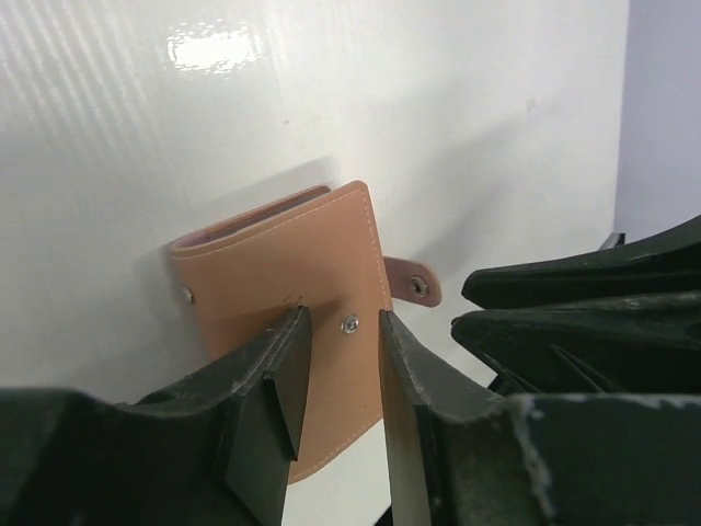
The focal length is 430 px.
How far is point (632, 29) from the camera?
1.655 feet

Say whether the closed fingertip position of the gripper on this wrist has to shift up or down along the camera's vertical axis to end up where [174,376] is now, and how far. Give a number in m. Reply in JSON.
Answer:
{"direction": "down", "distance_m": 0.022}

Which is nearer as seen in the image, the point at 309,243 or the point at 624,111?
the point at 309,243

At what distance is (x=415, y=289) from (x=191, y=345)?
0.092m

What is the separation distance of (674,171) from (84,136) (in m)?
0.682

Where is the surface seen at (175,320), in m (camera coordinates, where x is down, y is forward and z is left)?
(0.019, 0.136, 0.061)

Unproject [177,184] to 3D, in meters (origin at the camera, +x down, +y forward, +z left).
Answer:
(-0.024, 0.131, 0.058)

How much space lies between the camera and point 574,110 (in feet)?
1.240

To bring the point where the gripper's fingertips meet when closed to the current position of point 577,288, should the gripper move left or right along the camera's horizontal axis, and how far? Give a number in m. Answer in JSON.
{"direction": "right", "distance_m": 0.090}

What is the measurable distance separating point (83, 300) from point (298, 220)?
0.067 m

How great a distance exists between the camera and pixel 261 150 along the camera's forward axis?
15.1 cm

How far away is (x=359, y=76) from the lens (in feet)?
0.591

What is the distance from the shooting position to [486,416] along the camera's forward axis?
0.033 meters

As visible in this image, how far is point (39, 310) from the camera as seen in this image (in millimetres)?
108

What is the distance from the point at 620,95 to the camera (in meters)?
0.480

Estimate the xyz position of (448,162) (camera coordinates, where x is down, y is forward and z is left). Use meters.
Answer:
(-0.056, 0.240, -0.047)

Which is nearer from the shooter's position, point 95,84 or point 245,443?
point 245,443

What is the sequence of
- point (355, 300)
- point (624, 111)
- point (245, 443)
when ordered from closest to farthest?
point (245, 443)
point (355, 300)
point (624, 111)

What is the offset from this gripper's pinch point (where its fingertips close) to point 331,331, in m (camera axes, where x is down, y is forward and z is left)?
(0.010, 0.012, 0.008)

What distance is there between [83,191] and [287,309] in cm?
7.0

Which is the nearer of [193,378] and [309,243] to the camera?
[193,378]

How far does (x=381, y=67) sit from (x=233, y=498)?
6.95 inches

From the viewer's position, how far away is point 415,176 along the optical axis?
0.220 m

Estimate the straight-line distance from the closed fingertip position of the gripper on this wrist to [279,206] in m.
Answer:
0.046

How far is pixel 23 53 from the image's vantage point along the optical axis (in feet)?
0.325

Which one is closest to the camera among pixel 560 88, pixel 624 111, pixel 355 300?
pixel 355 300

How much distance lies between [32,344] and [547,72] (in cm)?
35.3
